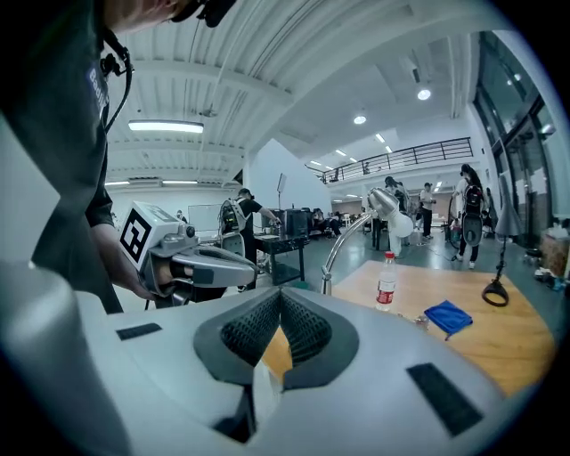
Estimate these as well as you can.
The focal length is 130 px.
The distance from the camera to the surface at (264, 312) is 0.086 m.
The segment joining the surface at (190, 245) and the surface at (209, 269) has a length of 0.067 m.
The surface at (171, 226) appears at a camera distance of 0.156 m.
